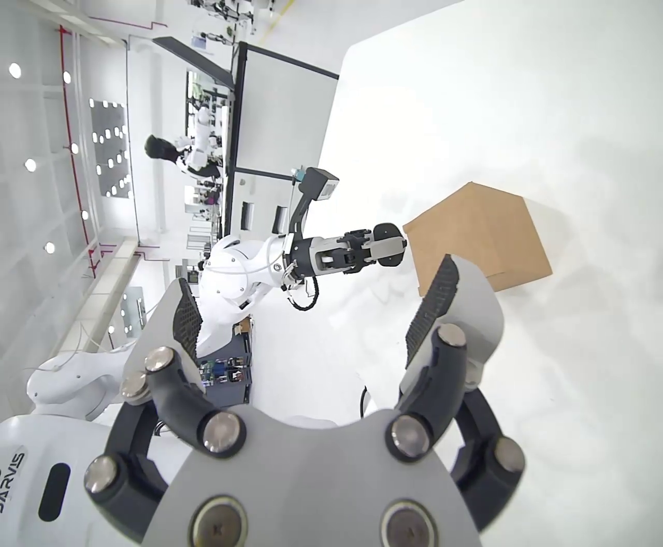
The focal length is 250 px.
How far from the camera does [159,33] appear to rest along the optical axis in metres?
4.779

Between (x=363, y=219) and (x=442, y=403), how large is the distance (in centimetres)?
44.8

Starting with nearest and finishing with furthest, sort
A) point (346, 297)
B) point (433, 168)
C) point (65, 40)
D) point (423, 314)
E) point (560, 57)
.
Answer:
point (423, 314) < point (560, 57) < point (433, 168) < point (346, 297) < point (65, 40)

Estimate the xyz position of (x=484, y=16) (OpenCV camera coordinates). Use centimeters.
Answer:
(19.9, -29.8, 26.0)

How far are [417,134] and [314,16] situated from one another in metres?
3.133

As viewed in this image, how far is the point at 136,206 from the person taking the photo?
19.492 feet

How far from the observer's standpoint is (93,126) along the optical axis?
16.591 feet

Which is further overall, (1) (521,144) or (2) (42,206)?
(2) (42,206)

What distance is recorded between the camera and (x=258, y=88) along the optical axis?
0.752 meters

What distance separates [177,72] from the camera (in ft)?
16.294

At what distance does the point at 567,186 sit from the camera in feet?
0.651

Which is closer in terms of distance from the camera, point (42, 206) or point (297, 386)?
point (297, 386)

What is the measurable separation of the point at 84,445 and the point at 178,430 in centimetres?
45.0

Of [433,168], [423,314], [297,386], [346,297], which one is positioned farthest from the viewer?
[297,386]

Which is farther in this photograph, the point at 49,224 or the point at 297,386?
the point at 49,224

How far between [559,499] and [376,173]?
18.80 inches

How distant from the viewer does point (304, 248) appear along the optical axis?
1.128 ft

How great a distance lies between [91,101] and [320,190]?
24.594 feet

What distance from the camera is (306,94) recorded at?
2.667 ft

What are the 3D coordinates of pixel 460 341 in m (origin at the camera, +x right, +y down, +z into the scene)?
(0.045, 0.024, 0.076)

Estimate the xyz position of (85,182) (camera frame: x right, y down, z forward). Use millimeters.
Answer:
(-5196, -1906, 5328)

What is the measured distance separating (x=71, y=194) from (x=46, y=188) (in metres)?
0.545

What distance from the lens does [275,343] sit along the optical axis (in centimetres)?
349.3
